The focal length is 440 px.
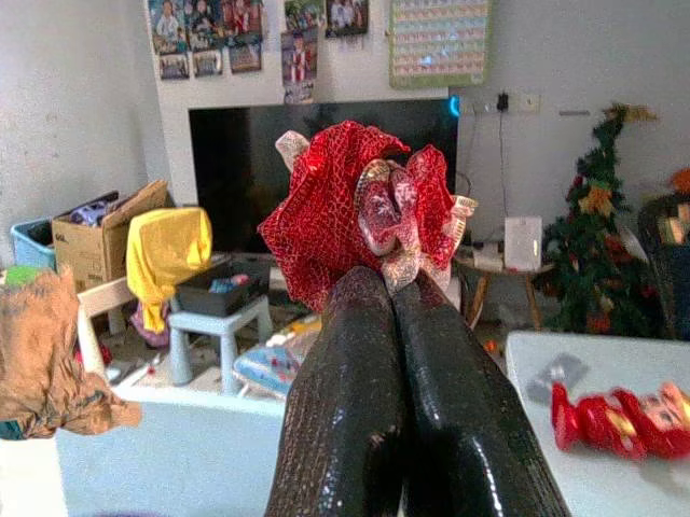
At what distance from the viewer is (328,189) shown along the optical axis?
0.100 meters

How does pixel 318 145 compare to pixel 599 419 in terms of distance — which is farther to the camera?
pixel 599 419

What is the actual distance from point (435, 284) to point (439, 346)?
2.2cm

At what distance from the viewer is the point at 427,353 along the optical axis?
6.4 centimetres

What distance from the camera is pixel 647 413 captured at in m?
0.570

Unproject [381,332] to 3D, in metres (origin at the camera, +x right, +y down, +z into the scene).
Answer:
(0.006, 0.012, 0.067)

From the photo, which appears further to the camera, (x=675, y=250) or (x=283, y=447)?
(x=675, y=250)

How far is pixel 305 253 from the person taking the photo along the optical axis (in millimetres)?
107

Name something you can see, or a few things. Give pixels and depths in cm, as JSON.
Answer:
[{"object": "crinkled red wrapper", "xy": [345, 217], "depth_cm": 9.8}]

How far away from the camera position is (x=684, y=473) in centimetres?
55.9

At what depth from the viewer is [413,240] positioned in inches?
3.70

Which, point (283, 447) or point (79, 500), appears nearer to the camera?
point (283, 447)

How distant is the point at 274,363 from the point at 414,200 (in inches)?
43.02

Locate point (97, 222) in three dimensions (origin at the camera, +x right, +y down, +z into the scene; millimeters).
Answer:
(-821, -100, 1470)

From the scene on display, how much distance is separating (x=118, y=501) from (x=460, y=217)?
57.0cm

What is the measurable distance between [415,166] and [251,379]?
0.937 meters

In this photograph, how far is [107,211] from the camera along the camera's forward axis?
1512mm

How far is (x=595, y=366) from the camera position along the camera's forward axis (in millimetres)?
812
